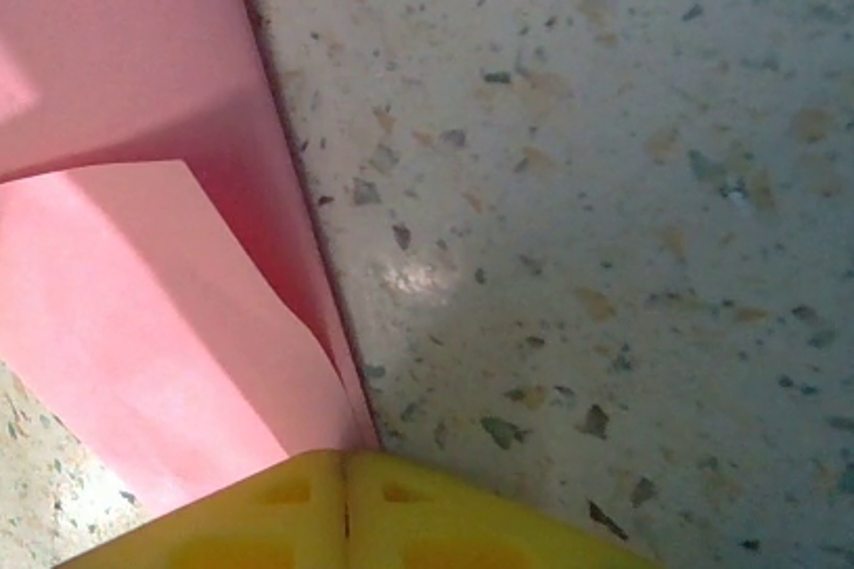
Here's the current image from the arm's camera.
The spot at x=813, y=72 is 0.000 meters above the countertop.
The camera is 0.063 meters above the countertop.
